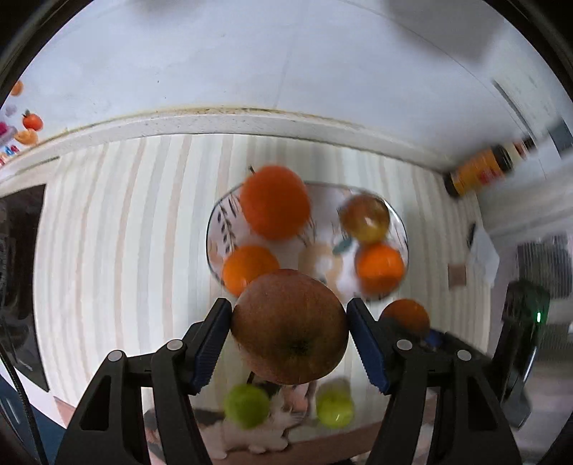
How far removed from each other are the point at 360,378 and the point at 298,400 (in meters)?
0.099

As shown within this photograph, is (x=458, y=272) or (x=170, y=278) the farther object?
(x=458, y=272)

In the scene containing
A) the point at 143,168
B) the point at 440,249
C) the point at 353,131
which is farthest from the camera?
the point at 440,249

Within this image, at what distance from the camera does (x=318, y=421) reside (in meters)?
0.247

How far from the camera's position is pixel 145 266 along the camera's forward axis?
24.4 cm

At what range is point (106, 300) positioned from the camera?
0.722ft

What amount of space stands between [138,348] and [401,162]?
54.0 centimetres

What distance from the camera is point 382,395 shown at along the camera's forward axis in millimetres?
274

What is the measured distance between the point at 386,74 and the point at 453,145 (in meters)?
0.232

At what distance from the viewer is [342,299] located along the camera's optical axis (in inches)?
10.66

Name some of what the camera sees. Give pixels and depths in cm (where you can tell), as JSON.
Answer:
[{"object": "patterned plate", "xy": [218, 229], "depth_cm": 25.4}, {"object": "yellow label", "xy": [483, 167]}, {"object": "dark screen", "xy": [18, 268]}, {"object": "reddish-brown apple", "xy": [289, 327], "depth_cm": 9.4}, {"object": "cat-shaped mat", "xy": [258, 432]}]

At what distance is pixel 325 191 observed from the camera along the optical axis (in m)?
0.294

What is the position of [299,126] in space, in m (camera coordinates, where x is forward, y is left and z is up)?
(0.299, -0.017, 0.177)

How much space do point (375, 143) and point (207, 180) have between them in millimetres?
280

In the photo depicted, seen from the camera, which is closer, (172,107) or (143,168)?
(172,107)

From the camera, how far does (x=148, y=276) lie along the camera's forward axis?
242 mm

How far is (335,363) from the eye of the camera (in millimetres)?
100

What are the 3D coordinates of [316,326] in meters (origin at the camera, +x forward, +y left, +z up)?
(0.096, -0.013, -0.038)
